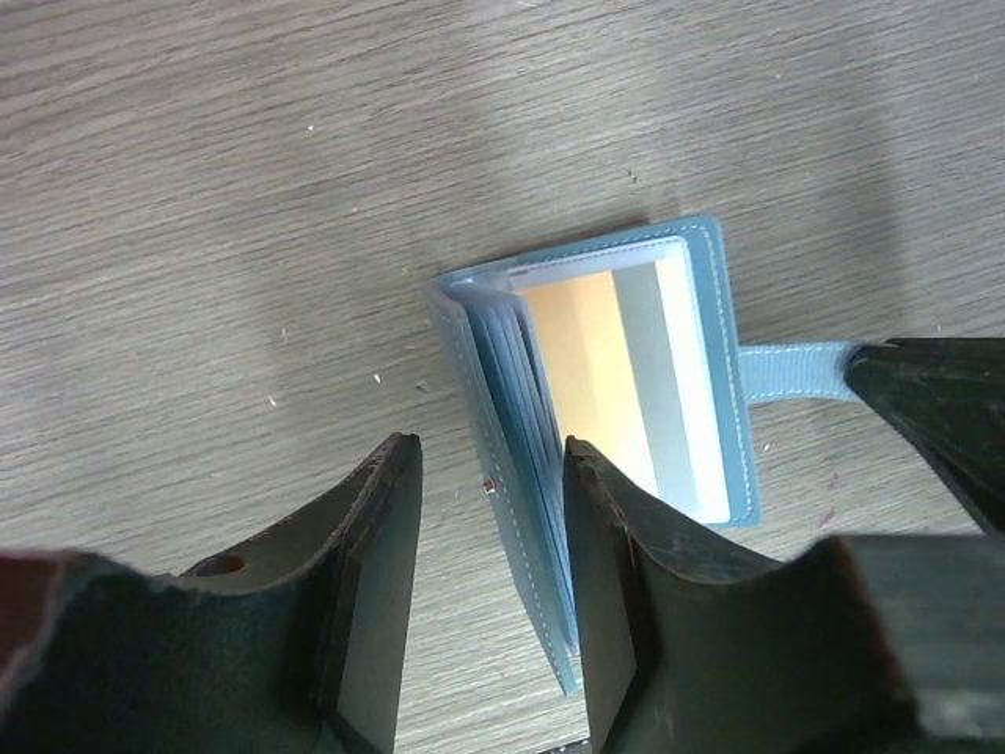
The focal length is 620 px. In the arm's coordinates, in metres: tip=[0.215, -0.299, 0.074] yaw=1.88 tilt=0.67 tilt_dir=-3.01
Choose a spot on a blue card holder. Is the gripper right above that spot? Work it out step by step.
Blue card holder: at (602, 341)
Spot straight below the gripper: (490, 456)
Gap right in the image ≈ 0.039 m
Gap up in the image ≈ 0.021 m
Image right, in the arm's axes = (cos(yaw), sin(yaw)) = (cos(1.88), sin(1.88)) = (-0.304, 0.953)
Image up, in the arm's axes = (-sin(yaw), cos(yaw)) = (-0.953, -0.304)
Move = gap right · image right + gap up · image up = 0.039 · (-0.304, 0.953) + 0.021 · (-0.953, -0.304) = (-0.032, 0.031) m
Target = tip + move = (0.215, -0.299) + (-0.032, 0.031) = (0.183, -0.268) m
Distance to move = √((-0.032)² + 0.031²) = 0.045 m
Lined up (within 0.02 m)? 0.045 ≥ 0.02, so no
